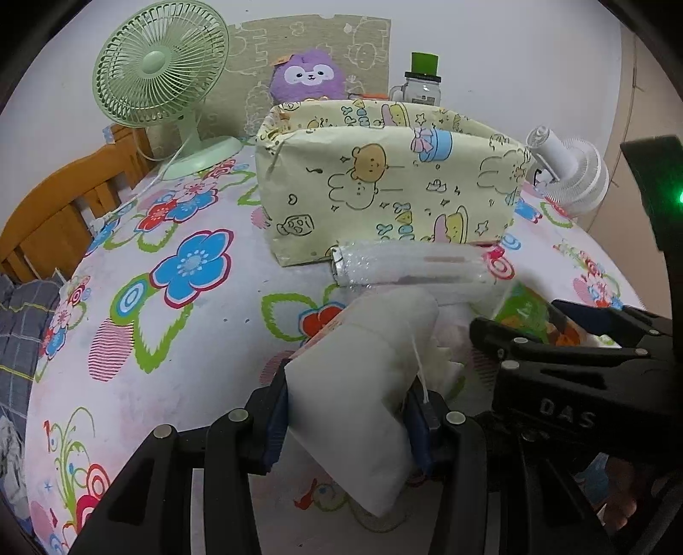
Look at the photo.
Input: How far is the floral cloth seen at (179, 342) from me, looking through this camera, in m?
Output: 0.149m
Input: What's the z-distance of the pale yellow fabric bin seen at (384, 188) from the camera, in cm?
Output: 14.7cm
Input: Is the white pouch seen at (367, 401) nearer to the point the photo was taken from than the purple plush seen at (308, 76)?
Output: yes
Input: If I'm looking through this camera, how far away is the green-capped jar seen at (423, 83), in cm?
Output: 35.2cm
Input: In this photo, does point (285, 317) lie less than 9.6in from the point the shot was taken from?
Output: yes
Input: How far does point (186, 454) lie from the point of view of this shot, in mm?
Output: 61mm
